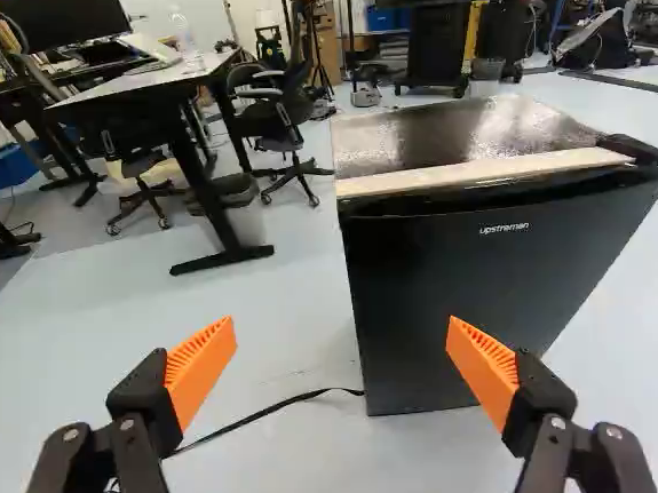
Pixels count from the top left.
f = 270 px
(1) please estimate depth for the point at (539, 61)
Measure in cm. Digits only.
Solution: 438.3
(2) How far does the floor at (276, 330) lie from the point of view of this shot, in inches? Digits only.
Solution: 43.8
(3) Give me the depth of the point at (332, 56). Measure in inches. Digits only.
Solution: 172.6
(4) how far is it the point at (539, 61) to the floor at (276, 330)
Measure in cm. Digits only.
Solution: 597.2
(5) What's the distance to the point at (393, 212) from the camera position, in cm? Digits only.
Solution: 37.9
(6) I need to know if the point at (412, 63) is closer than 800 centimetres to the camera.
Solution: Yes.
